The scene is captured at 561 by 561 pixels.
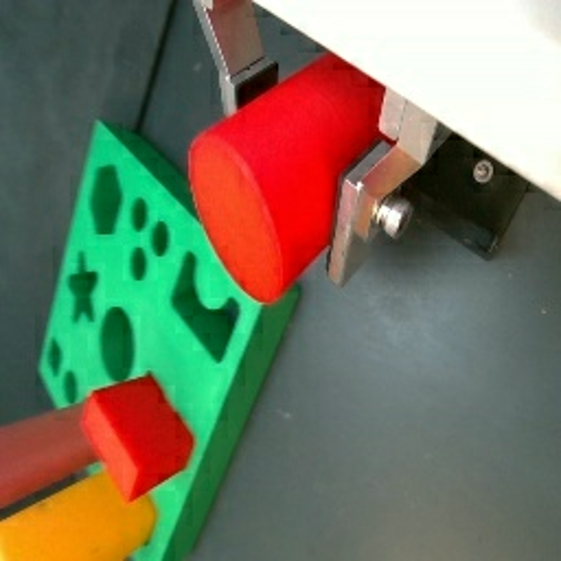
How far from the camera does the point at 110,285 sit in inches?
12.41

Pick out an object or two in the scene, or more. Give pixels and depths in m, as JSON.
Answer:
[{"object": "peg", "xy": [281, 172], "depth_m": 0.112}]

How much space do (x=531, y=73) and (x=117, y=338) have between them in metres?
0.351

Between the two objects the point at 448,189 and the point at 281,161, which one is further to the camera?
the point at 448,189

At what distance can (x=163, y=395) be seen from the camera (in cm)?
27.6

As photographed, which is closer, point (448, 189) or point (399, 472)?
point (448, 189)

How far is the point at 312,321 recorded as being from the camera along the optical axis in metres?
0.263

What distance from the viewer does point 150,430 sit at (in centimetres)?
24.5

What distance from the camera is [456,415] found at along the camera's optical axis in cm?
21.2

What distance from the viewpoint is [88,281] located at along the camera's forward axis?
37.5cm

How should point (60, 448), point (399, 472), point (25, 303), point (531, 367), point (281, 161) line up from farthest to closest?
point (25, 303), point (60, 448), point (399, 472), point (531, 367), point (281, 161)

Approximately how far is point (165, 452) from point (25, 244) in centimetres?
27.0

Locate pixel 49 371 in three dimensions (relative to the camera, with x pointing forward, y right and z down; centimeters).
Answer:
(38.0, -25.1, 7.4)

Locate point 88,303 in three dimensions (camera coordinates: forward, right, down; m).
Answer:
(0.364, -0.197, 0.016)

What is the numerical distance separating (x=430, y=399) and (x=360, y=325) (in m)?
0.057

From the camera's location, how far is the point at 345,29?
0.079 metres

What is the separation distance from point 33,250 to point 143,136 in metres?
0.158

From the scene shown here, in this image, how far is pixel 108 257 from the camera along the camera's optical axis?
12.50 inches
